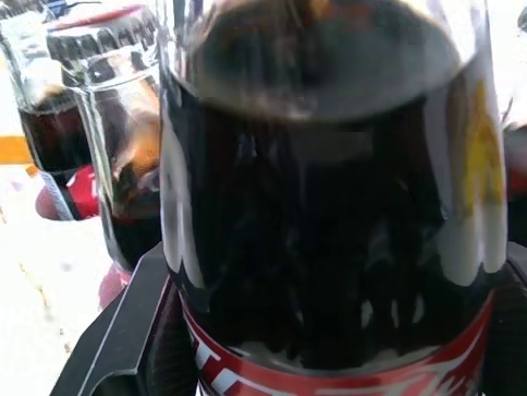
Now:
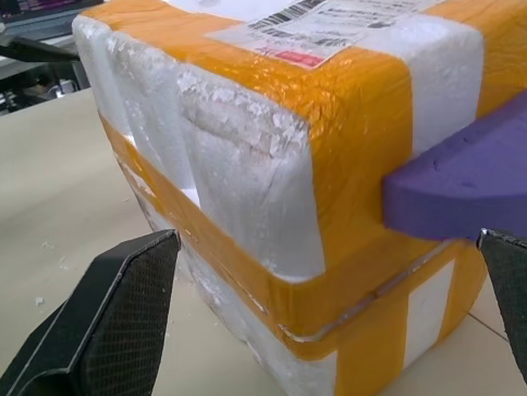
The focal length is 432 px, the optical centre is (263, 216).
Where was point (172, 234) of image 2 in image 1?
on the gripper
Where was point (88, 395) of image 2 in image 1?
on the gripper
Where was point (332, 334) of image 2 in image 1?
out of view
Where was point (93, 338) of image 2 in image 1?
on the gripper
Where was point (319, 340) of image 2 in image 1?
out of view
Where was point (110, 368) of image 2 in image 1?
on the gripper
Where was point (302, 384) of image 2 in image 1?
out of view
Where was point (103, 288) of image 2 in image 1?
on the gripper
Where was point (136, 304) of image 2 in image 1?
on the gripper
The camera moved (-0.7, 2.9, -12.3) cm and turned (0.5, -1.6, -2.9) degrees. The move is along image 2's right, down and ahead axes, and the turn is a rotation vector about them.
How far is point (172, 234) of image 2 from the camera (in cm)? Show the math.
Same point in image 1: it moves with the camera, so can't triangulate
Estimated depth ≈ 9.8 cm
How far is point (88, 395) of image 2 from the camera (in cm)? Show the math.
Same point in image 1: it moves with the camera, so can't triangulate
Estimated depth ≈ 5.9 cm
